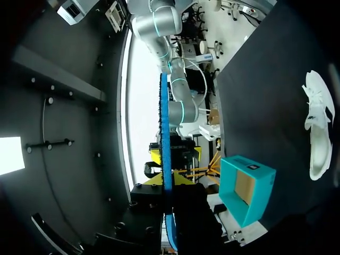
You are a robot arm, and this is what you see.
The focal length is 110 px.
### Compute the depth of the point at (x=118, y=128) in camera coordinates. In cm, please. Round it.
286 cm

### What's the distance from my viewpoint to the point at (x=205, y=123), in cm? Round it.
317 cm

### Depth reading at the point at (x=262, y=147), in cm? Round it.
41 cm

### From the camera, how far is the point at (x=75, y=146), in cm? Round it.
181 cm

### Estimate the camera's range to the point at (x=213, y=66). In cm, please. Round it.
235 cm

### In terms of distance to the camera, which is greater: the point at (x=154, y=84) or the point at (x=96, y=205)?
the point at (x=154, y=84)

